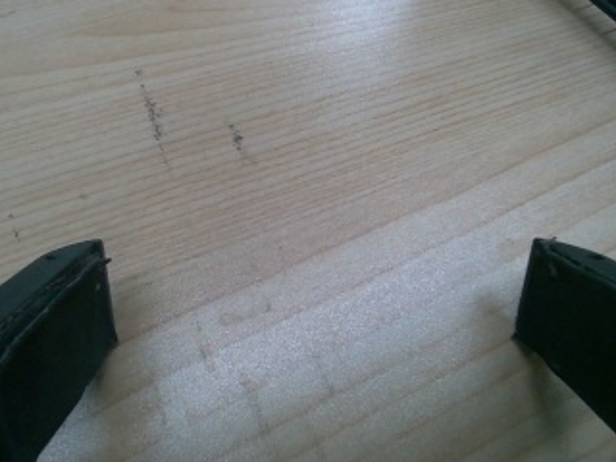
| point column 526, row 193 depth value | 5 in |
| sensor-to-point column 89, row 128 distance | 5 in |
| point column 362, row 122 camera range | 5 in |
